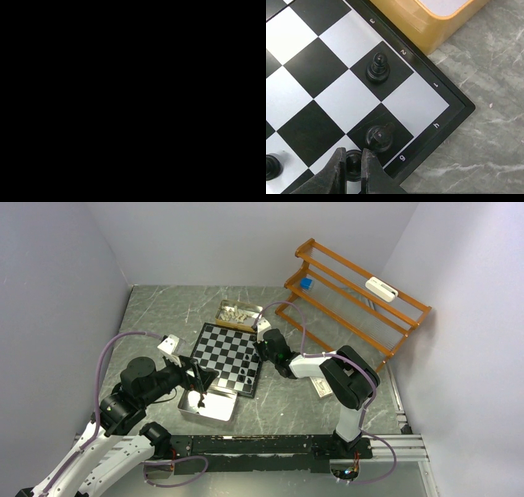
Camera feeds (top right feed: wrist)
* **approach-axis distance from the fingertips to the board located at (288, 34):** 8.1 centimeters
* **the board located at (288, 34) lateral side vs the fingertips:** left
